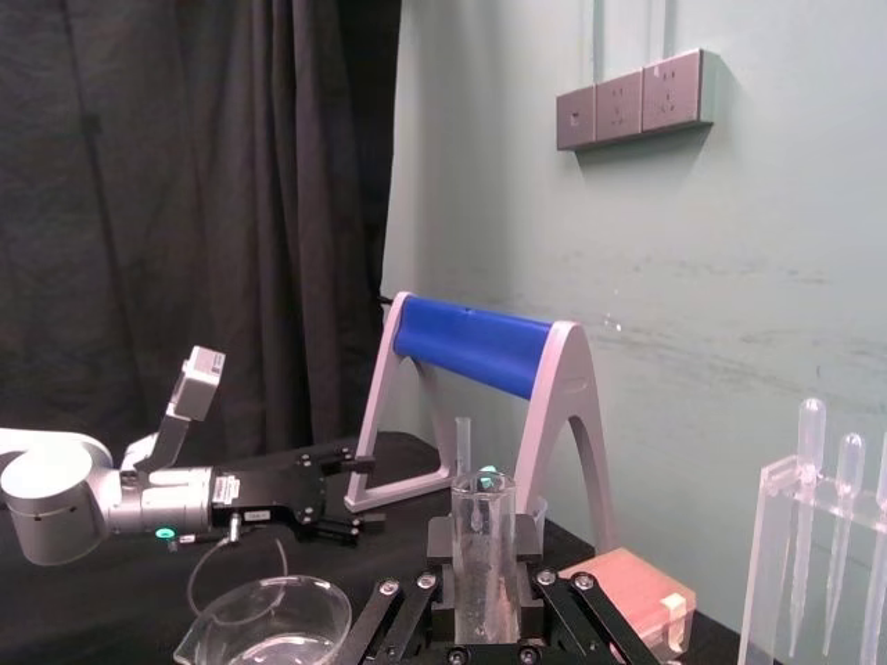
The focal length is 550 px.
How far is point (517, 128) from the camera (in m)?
1.045
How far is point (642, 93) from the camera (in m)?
0.753
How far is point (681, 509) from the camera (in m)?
0.821
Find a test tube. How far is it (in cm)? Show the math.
Position in the image: (485, 557)
Edge pixels: (453, 558), (514, 557)
Size in the image = √((514 - 453)² + (558 - 557)²) = 61 px
True size ≈ 1.7 cm
Depth = focal length · true size / size in the image = 550 · 1.7 / 61 = 15.3 cm
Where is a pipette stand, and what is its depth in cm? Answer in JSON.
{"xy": [765, 617], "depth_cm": 40.2}
